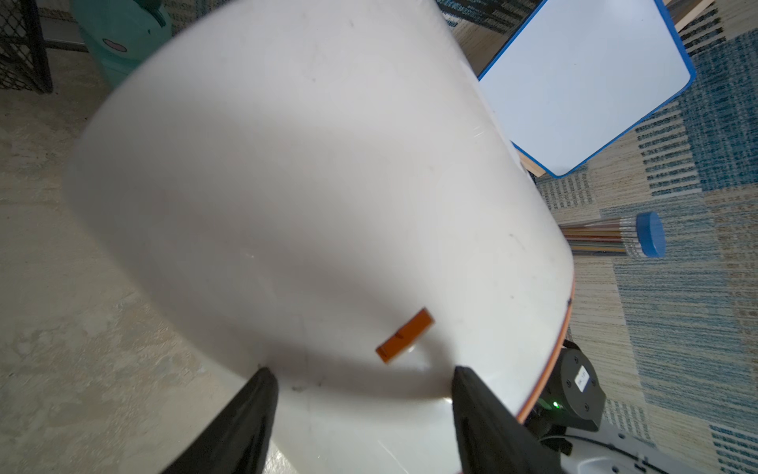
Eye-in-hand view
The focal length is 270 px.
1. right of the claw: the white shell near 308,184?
No.
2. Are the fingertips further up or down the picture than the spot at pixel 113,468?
Up.
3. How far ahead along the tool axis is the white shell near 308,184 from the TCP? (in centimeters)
1.6 cm.
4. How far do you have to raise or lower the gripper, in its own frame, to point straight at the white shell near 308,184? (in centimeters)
6.3 cm up.
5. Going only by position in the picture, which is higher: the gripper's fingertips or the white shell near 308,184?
The white shell near 308,184.
